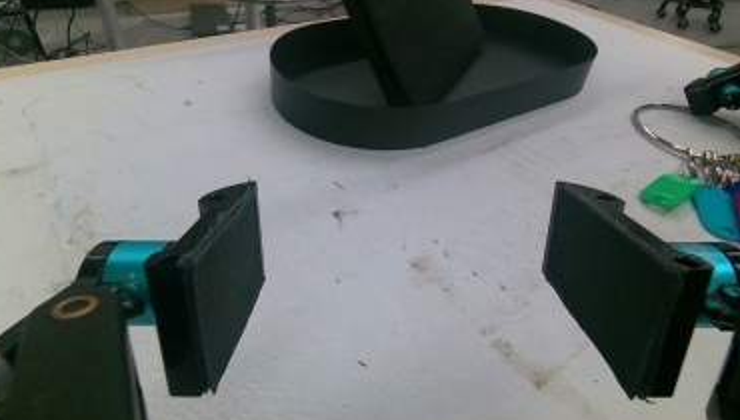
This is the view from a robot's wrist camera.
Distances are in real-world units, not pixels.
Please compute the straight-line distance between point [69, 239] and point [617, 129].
roughly 0.358 m
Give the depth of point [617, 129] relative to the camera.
roughly 0.327 m
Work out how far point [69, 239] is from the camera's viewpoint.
roughly 0.200 m
